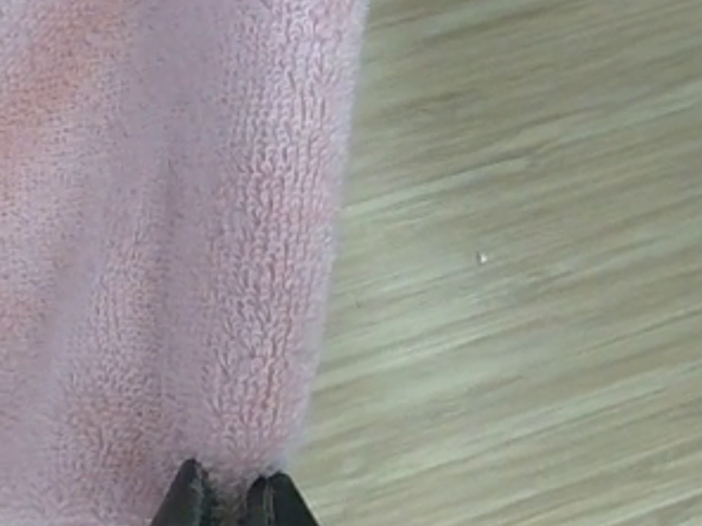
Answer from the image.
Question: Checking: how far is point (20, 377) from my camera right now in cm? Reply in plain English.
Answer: Looking through the camera, point (20, 377) is about 15.9 cm away.

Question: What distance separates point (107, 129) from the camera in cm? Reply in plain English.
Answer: From the lens, point (107, 129) is about 15.7 cm away.

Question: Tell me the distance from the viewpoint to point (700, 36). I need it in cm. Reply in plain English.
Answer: Relative to the camera, point (700, 36) sits at a depth of 22.4 cm.

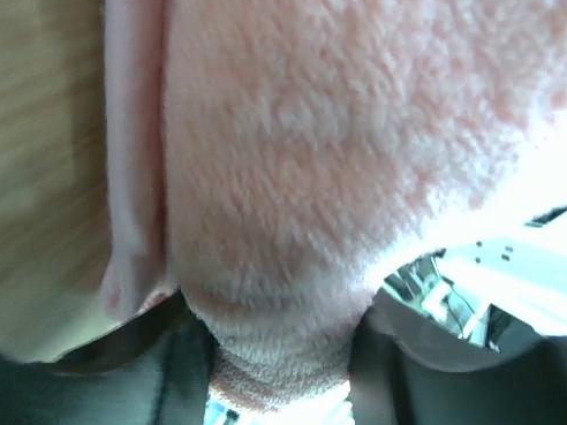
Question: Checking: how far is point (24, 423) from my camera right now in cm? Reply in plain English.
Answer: Looking through the camera, point (24, 423) is about 3.7 cm away.

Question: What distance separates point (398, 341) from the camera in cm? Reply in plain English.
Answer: From the lens, point (398, 341) is about 7.7 cm away.

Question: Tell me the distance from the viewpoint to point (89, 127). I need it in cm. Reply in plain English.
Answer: Relative to the camera, point (89, 127) sits at a depth of 7.6 cm.

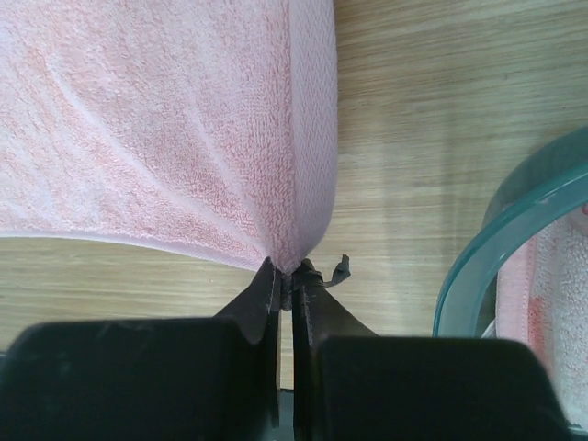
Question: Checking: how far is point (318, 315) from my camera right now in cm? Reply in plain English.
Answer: Looking through the camera, point (318, 315) is about 8.4 cm away.

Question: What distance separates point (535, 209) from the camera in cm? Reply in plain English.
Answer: From the lens, point (535, 209) is about 10.6 cm away.

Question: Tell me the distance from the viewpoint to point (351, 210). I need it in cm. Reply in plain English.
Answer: Relative to the camera, point (351, 210) sits at a depth of 20.9 cm.

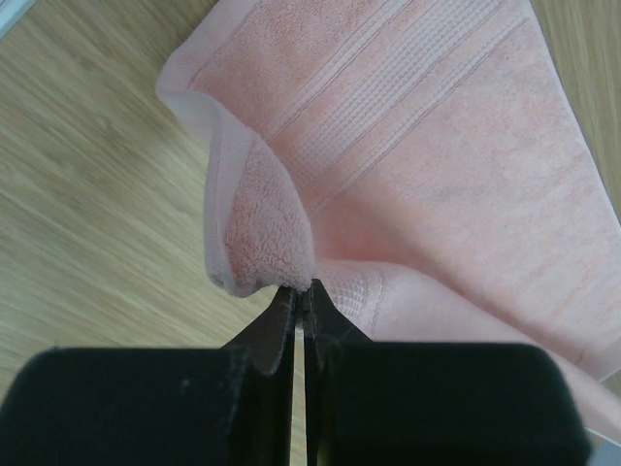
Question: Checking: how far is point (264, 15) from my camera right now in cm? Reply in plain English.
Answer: Looking through the camera, point (264, 15) is about 20.1 cm away.

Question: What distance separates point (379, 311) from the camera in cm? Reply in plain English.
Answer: From the lens, point (379, 311) is about 30.9 cm away.

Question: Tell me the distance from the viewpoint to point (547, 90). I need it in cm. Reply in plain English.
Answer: Relative to the camera, point (547, 90) sits at a depth of 27.9 cm.

